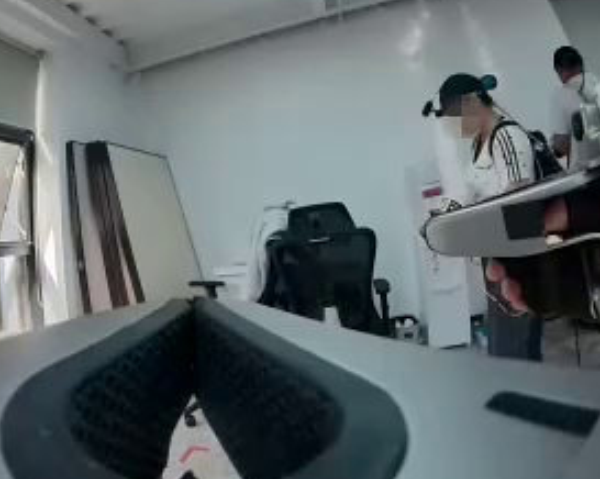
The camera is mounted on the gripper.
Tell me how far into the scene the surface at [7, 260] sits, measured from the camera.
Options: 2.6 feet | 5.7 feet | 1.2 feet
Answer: 5.7 feet
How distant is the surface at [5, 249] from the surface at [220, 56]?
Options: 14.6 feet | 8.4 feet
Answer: 8.4 feet
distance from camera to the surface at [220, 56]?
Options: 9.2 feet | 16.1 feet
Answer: 9.2 feet
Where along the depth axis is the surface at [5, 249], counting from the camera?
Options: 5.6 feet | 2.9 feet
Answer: 5.6 feet
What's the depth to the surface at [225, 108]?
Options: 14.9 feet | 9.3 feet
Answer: 9.3 feet
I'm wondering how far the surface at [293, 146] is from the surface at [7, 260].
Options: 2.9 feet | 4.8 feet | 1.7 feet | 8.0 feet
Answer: 8.0 feet
